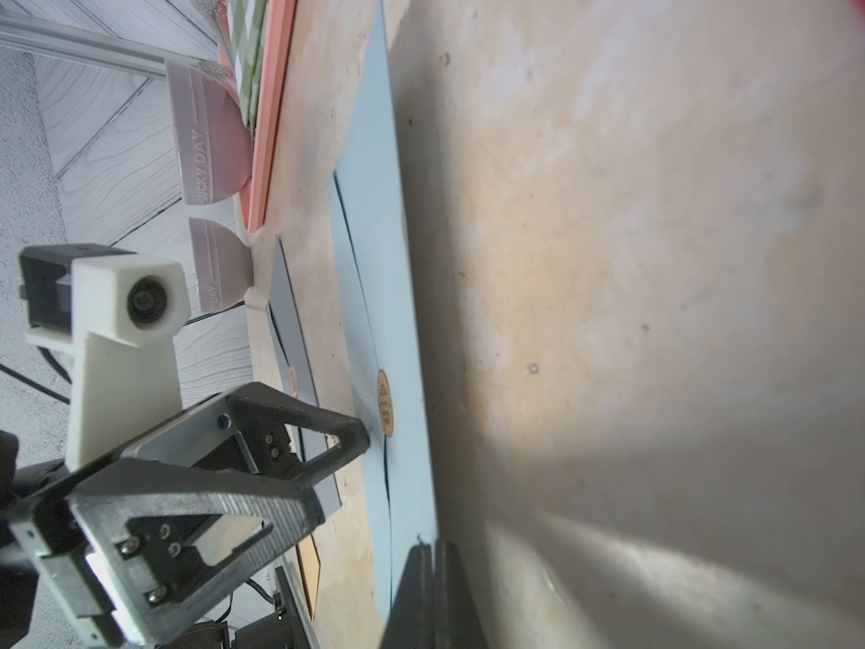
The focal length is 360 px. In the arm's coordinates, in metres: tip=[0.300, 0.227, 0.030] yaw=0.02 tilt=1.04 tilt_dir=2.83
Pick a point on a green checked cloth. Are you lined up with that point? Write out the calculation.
Green checked cloth: pixel (250, 34)
Spot straight below the gripper: (492, 527)
Offset right in the picture ~ -0.211 m
Offset up in the picture ~ 0.204 m
Picture right, in the arm's axes = (cos(yaw), sin(yaw)) = (cos(0.02), sin(0.02)) = (1.000, 0.020)
Picture up, in the arm's axes = (-sin(yaw), cos(yaw)) = (-0.020, 1.000)
Move = offset right * picture right + offset up * picture up = -0.211 * (1.000, 0.020) + 0.204 * (-0.020, 1.000) = (-0.215, 0.200) m
Goal = tip + move = (0.300, 0.227) + (-0.215, 0.200) = (0.085, 0.427) m
Length of the move = sqrt((-0.215)**2 + 0.200**2) = 0.294 m
Lined up (within 0.02 m)? 0.294 >= 0.02, so no
